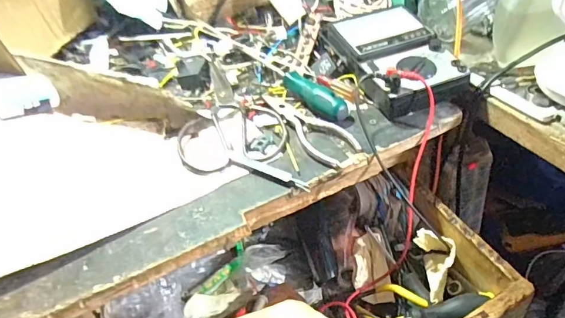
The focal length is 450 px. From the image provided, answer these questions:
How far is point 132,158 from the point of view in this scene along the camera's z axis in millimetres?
509

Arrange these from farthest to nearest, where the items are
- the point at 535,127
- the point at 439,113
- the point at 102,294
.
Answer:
1. the point at 439,113
2. the point at 535,127
3. the point at 102,294

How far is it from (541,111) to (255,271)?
0.377 metres

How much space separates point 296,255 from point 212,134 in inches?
7.50

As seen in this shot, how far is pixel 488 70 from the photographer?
1.705ft

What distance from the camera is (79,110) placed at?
0.582m

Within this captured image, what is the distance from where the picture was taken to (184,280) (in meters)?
0.547

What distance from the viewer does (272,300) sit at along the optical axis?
1.692 ft

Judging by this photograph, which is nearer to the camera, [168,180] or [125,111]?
[168,180]

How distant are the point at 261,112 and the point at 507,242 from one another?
494 mm

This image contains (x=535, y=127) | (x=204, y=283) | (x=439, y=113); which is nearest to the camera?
(x=535, y=127)

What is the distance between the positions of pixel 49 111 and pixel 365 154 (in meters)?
0.378

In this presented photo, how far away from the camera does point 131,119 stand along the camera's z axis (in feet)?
1.819

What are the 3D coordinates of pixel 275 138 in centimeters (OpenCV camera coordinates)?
(-0.3, -2.2, 49.6)

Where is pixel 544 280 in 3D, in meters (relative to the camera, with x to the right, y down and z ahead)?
(0.425, 0.199, 0.651)

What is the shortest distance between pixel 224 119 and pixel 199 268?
0.183 metres

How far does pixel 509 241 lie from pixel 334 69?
0.448 m

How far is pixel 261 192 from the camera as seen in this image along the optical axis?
442 mm

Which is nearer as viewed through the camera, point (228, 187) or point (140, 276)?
point (140, 276)

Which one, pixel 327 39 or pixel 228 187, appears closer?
pixel 228 187

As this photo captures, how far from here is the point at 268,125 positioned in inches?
20.24

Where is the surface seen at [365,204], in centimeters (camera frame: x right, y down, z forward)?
(11.1, 6.0, 57.5)

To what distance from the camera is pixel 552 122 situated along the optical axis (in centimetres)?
43.3
